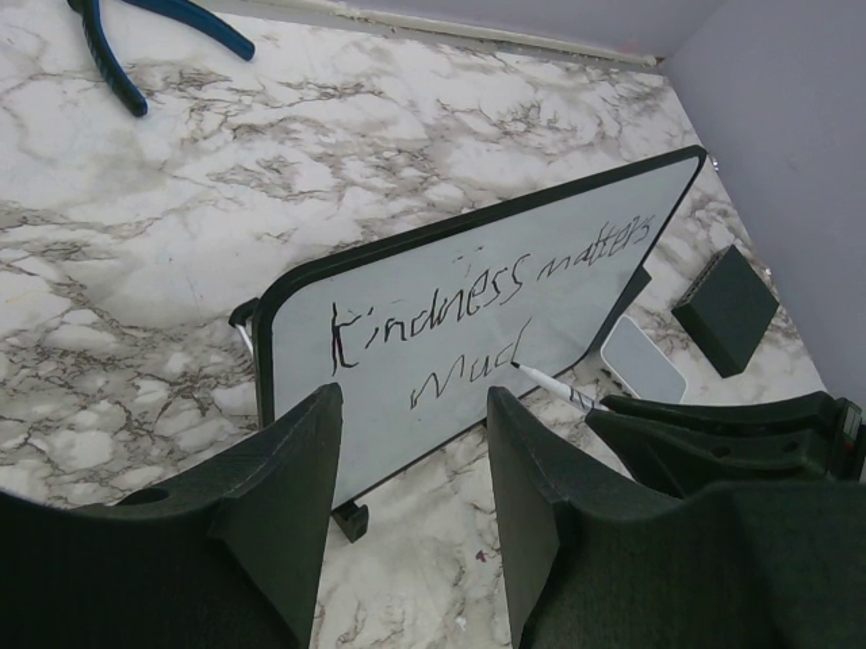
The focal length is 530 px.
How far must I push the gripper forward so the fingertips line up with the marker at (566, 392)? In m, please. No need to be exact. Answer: 0.11 metres
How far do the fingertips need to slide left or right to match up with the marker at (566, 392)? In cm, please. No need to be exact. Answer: right: 9 centimetres
